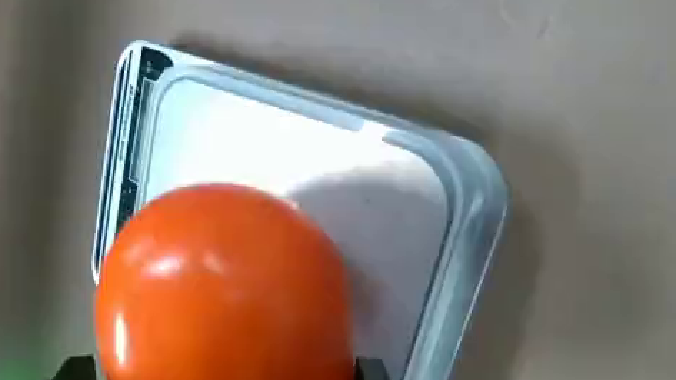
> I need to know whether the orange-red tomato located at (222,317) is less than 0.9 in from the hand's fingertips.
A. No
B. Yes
A.
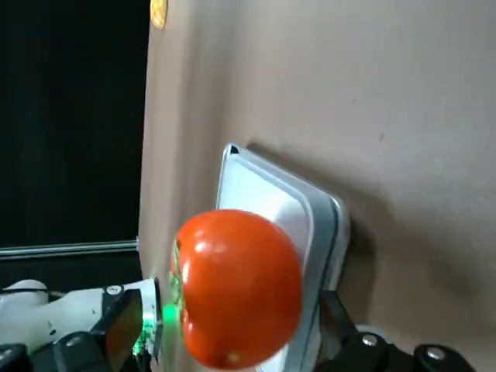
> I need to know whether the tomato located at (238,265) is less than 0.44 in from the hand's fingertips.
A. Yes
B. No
B.
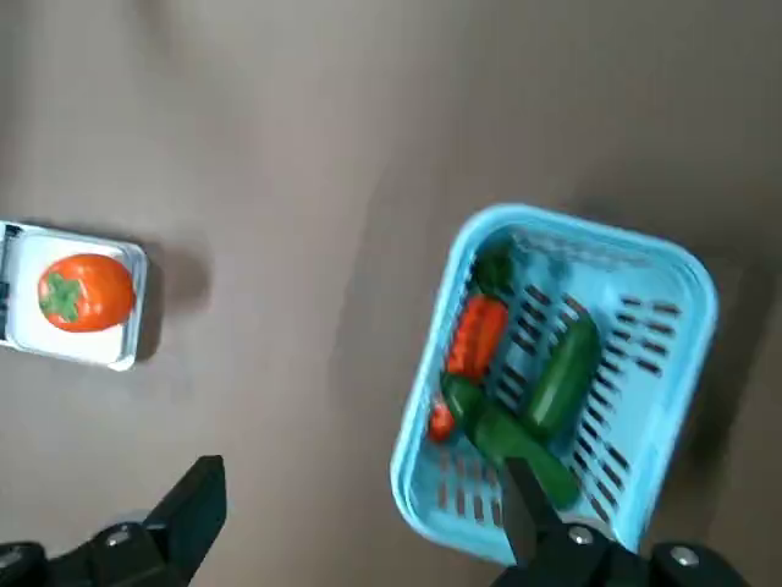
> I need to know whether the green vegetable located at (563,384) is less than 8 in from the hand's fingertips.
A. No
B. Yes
A.
